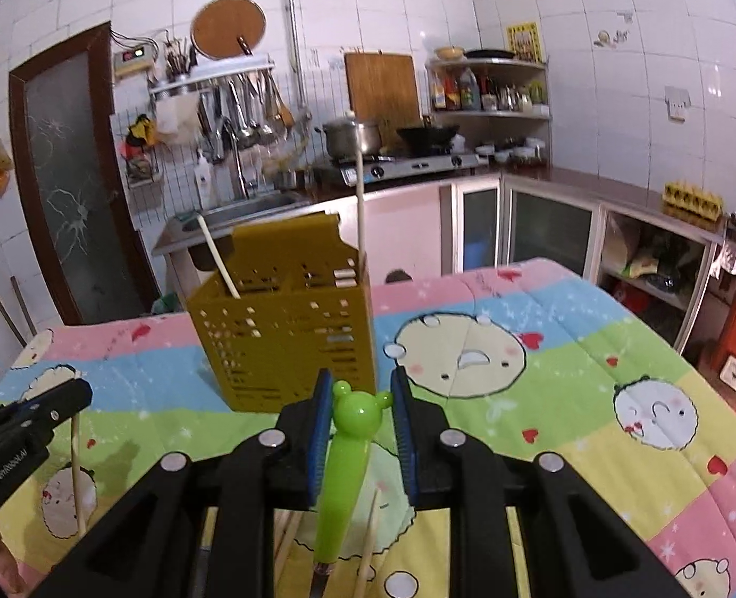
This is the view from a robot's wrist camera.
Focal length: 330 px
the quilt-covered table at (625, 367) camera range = 26.0 centimetres
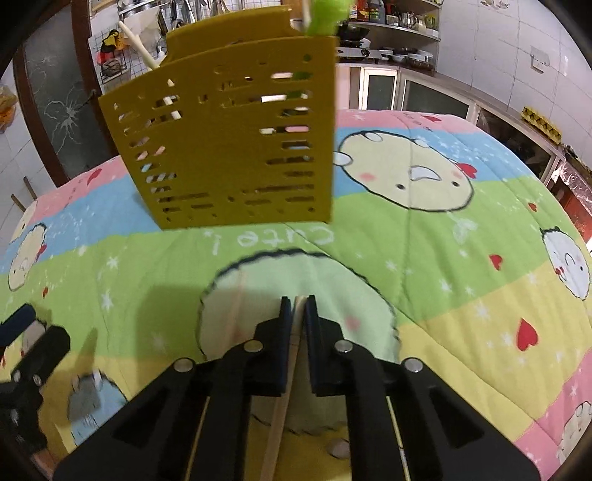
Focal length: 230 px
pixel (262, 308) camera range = 12.7 centimetres
